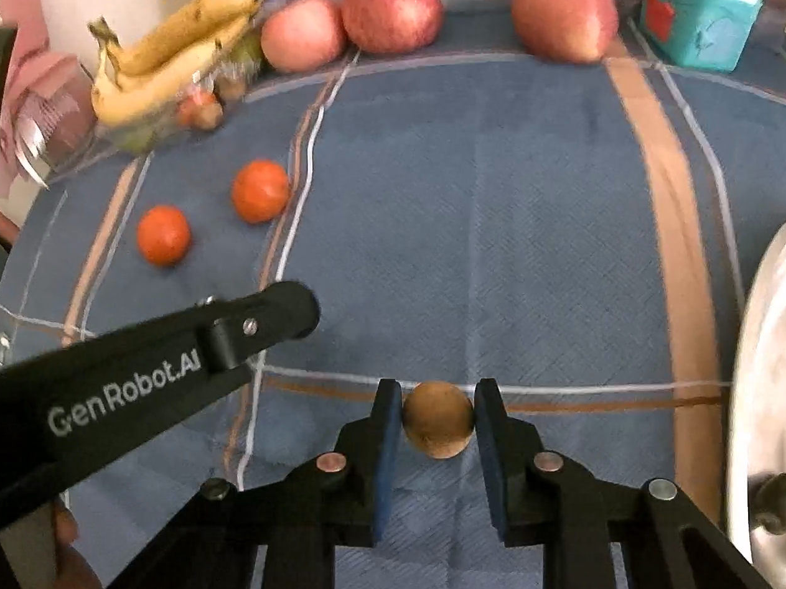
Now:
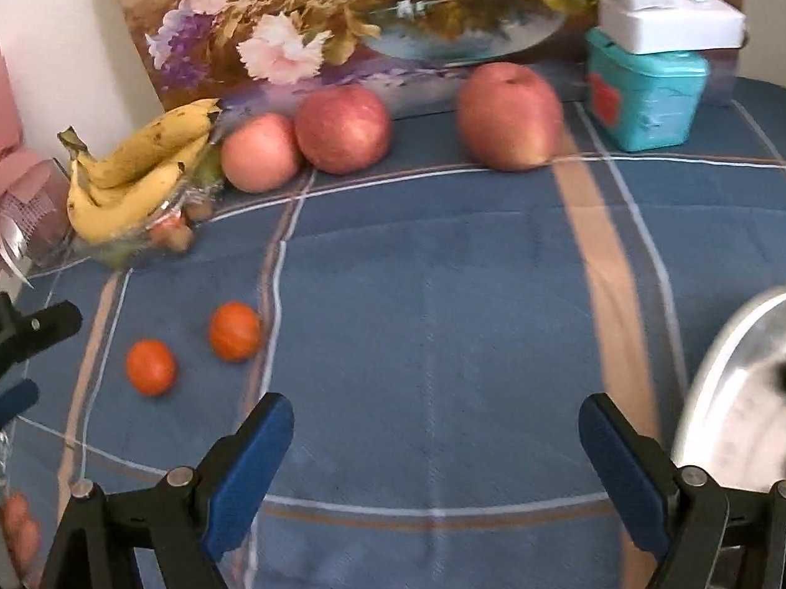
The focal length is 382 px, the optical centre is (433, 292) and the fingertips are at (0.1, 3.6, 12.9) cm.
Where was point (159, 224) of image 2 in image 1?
[189, 96]
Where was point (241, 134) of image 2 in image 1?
[283, 14]
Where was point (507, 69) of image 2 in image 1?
out of view
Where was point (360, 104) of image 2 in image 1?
out of view
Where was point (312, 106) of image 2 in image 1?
out of view
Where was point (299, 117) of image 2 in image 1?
[346, 0]
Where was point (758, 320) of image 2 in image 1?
out of view
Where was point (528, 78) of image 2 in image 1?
out of view
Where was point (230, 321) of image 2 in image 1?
[258, 177]
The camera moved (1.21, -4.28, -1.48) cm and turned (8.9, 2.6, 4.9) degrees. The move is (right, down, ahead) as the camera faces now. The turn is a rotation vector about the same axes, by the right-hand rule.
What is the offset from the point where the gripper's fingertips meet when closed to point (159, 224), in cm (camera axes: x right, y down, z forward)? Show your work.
Same point in image 1: (189, 96)
Lens distortion: too large to triangulate
Depth by eye: about 24.0 cm
Right of the camera: about -21.5 cm
Down from the camera: about -5.3 cm
Offset = (right, down, depth) - fingertips = (-21.5, -5.3, 24.0) - (0.1, 3.6, 12.9) = (-21.6, -8.9, 11.1) cm
Would the fingertips close on that exact spot? no
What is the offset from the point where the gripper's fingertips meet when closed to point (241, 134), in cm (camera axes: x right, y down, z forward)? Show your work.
Same point in image 1: (283, 14)
Lens distortion: too large to triangulate
Depth by eye: about 26.3 cm
Right of the camera: about -15.6 cm
Down from the camera: about -12.9 cm
Offset = (right, down, depth) - fingertips = (-15.6, -12.9, 26.3) - (0.1, 3.6, 12.9) = (-15.7, -16.5, 13.4) cm
Would the fingertips close on that exact spot? no
